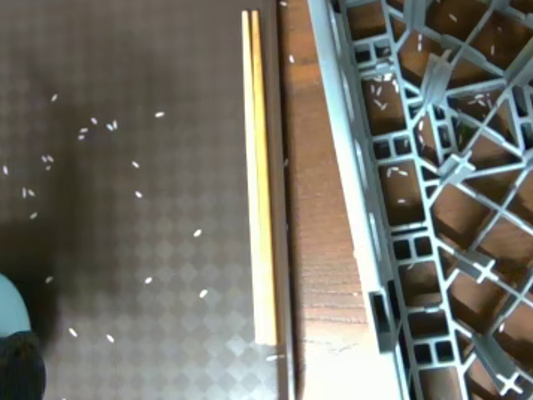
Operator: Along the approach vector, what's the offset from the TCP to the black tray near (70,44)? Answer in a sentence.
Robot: Along where the gripper points, the separation between its tips and the black tray near (70,44) is 13.0 inches.
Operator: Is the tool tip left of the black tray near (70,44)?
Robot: no
